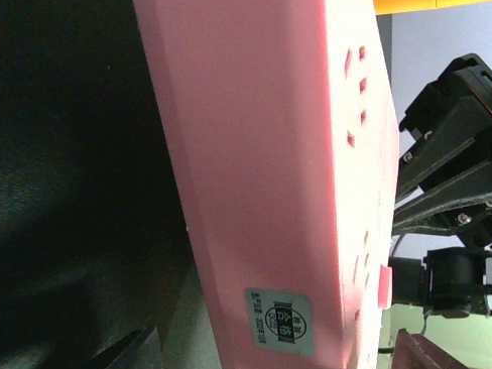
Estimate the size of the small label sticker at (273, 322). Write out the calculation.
Real size ≈ 1.3 cm
Opposite edges: (250, 322), (311, 322)
Apparent size = 311 − 250 = 61 px
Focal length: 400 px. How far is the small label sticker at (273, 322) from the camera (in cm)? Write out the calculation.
Distance = focal length × real size / apparent size = 400 × 1.3 / 61 = 8.5 cm
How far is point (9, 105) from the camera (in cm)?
7.3
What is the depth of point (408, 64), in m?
0.710
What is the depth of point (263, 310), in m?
0.080
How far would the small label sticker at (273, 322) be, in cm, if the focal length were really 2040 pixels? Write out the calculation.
Distance = focal length × real size / apparent size = 2040 × 1.3 / 61 = 43.5 cm
